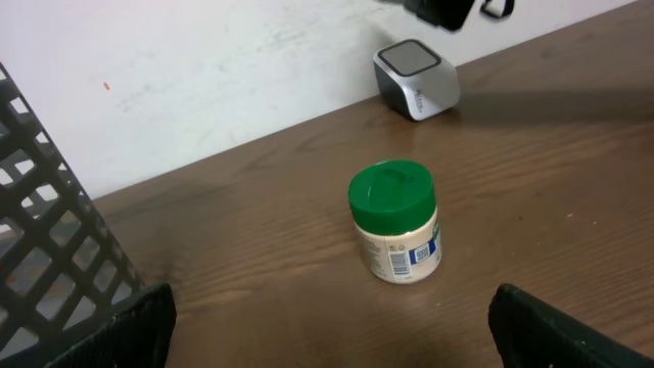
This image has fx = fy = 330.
Input: Determine whether the jar at <391, 194> is within 300 millimeters of the end-effector fingertips. Return JSON.
Output: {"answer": true}
Input: How far is the barcode at <399, 257> beyond where the jaws currently end, along the gripper axis? Use mm. Return JSON.
Output: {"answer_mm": 134}
Input: Where does the barcode at <399, 257> sit laterally compared with the fingertips? Use mm. Return JSON. Use signs: + is right.
Output: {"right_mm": 54}
